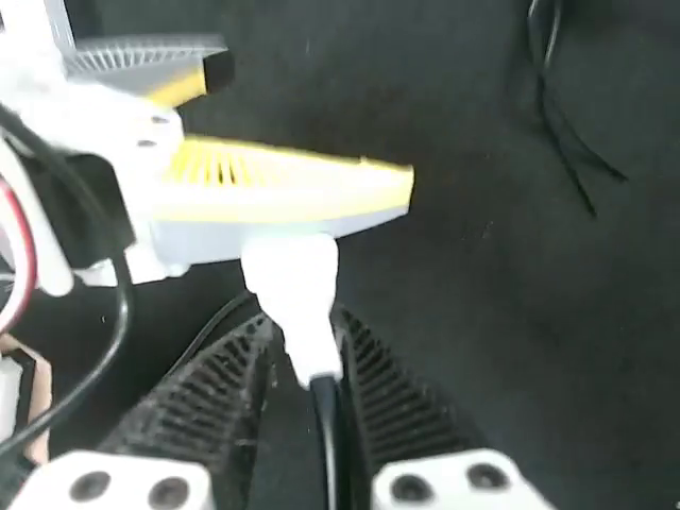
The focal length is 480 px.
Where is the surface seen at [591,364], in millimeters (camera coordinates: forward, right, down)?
(292, 155, 70)

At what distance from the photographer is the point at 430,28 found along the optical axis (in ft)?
0.899

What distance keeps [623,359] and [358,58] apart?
238mm

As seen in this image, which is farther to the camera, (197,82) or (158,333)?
(158,333)

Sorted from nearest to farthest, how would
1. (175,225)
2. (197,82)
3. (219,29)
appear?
(175,225), (197,82), (219,29)

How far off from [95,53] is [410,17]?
0.582 ft

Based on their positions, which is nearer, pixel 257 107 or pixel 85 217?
pixel 85 217

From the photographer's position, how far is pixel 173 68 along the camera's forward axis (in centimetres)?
17.3

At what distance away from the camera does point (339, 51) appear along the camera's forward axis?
273 millimetres

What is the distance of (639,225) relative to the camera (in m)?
0.287

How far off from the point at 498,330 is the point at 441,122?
0.127 m

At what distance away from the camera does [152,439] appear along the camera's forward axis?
0.083 m

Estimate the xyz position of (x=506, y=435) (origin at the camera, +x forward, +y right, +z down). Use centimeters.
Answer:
(29.4, 10.4, 11.3)

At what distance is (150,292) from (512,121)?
0.760 ft

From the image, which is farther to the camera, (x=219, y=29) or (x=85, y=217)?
(x=219, y=29)

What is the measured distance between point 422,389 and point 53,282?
0.099m

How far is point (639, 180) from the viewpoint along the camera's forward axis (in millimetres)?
285

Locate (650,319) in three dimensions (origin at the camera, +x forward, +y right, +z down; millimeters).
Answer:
(291, 191, 43)

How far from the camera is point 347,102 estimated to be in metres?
0.275

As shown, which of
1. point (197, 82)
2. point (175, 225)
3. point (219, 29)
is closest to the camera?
point (175, 225)

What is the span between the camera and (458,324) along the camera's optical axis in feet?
0.944

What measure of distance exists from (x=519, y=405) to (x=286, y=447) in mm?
143

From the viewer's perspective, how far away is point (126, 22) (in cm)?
26.8
